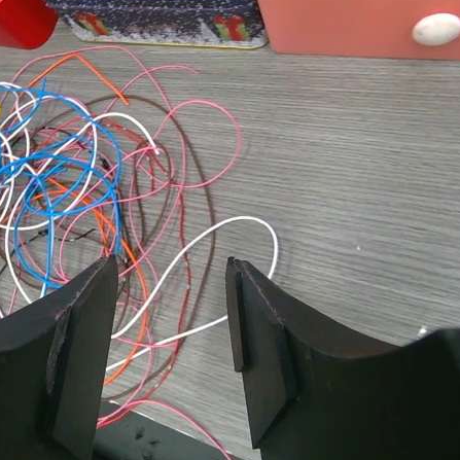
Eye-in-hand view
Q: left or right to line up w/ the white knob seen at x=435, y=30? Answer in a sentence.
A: For alignment with the white knob seen at x=435, y=30, the direction of travel is right.
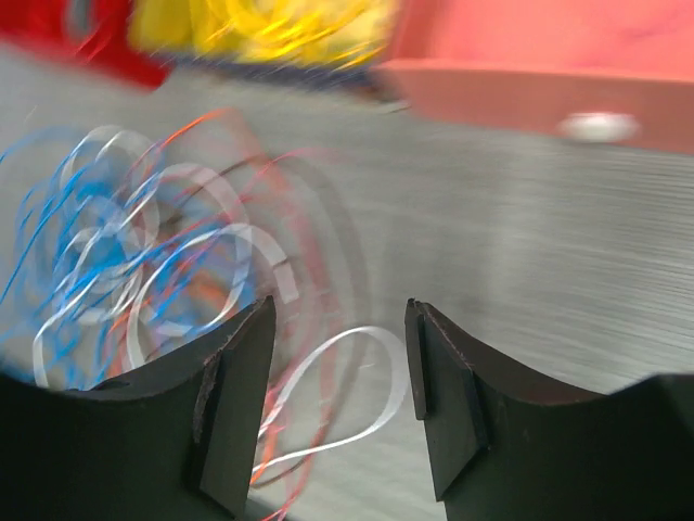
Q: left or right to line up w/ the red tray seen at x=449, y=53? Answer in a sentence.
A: For alignment with the red tray seen at x=449, y=53, the direction of travel is right.
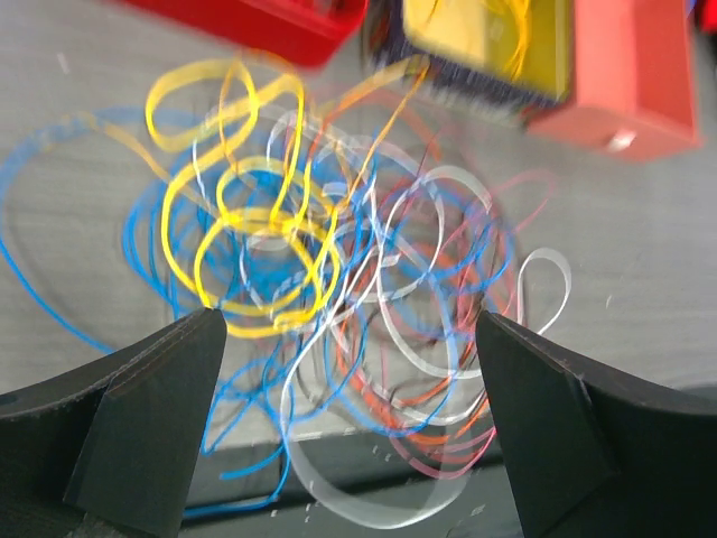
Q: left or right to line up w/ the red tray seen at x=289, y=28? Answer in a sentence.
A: For alignment with the red tray seen at x=289, y=28, the direction of travel is left.
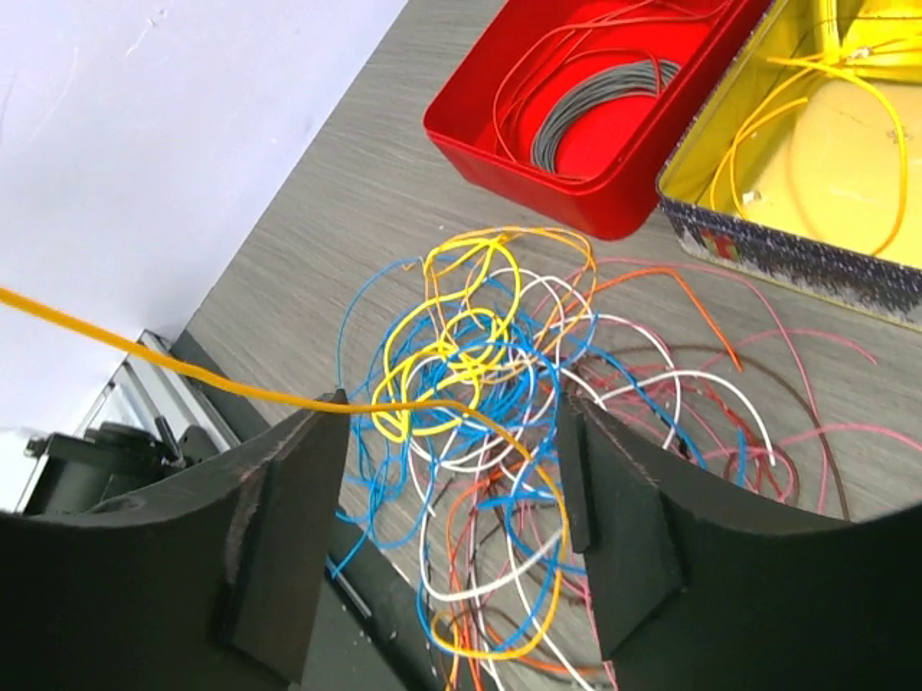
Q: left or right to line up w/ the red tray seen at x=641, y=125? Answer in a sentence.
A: For alignment with the red tray seen at x=641, y=125, the direction of travel is right.
